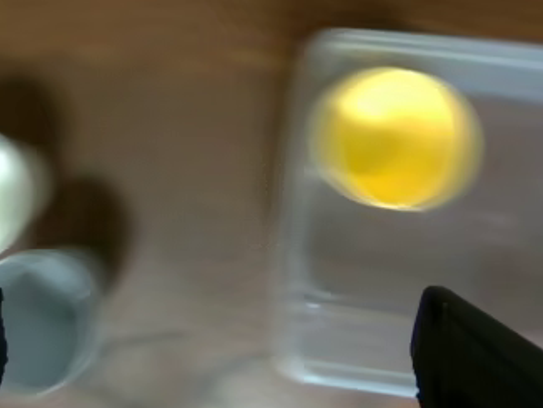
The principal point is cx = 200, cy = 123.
Input: With axes x right, y down, z forward, give the vector in centimetres that goes from the camera to the yellow cup.
Output: (10.5, 0.4, 29.9)
